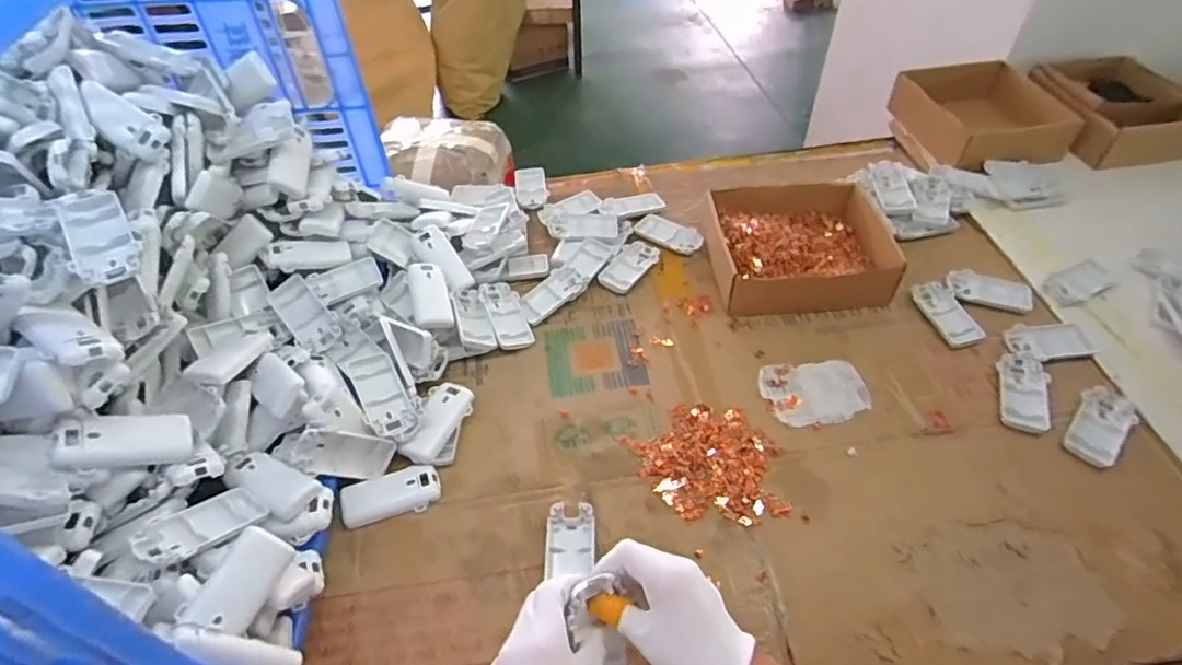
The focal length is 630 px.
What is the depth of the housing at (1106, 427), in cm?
67.0
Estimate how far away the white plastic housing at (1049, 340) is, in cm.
74.3
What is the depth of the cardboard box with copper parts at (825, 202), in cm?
83.4
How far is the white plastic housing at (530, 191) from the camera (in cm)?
96.7
